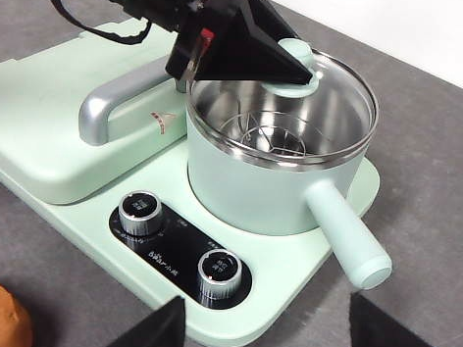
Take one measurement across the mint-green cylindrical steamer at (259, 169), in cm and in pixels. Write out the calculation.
Real size ≈ 14.4 cm
Endpoints: (189, 175), (361, 161)
Size in pixels = sqrt((361 - 189)^2 + (175 - 161)^2) = 173 px
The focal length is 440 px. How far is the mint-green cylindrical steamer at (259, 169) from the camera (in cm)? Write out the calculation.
Distance from the camera = focal length * real size / size in pixels = 440 * 14.4 / 173 = 36.6 cm
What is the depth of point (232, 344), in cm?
32.0
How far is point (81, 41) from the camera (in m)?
0.465
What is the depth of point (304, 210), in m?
0.354
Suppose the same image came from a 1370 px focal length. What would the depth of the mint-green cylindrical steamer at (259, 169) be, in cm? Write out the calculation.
Distance from the camera = focal length * real size / size in pixels = 1370 * 14.4 / 173 = 114.0 cm
